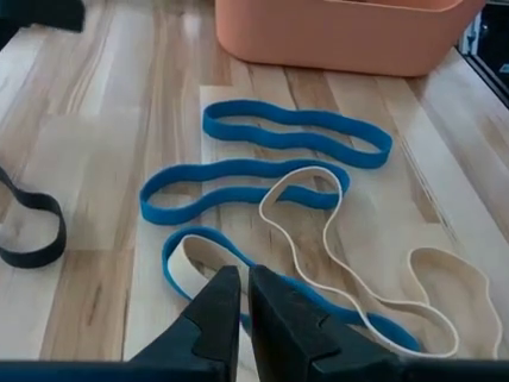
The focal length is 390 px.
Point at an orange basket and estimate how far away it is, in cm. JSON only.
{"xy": [390, 37], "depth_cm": 35.8}
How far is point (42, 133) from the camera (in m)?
0.31
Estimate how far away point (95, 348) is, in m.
0.20
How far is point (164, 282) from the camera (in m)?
0.23
